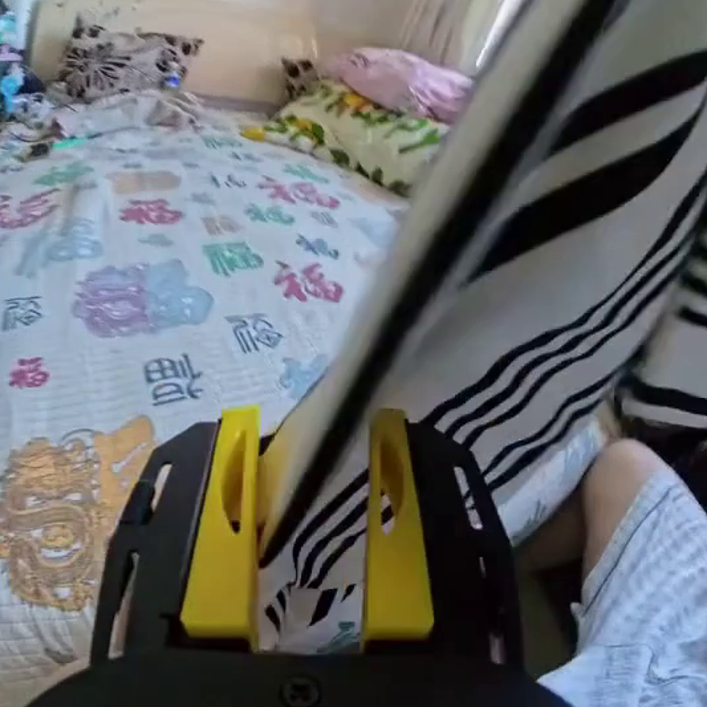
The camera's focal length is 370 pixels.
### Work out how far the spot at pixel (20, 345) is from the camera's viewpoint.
28.8 cm

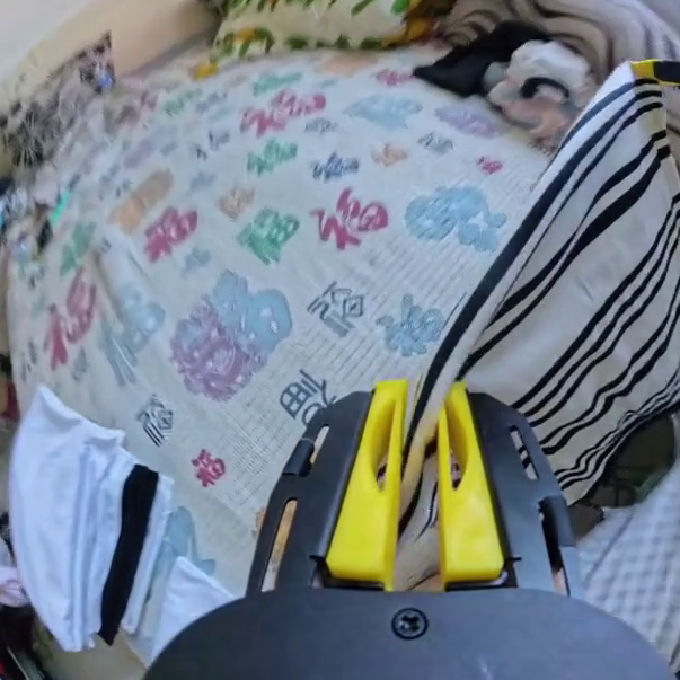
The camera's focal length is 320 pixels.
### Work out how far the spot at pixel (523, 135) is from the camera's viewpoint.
46.6 cm

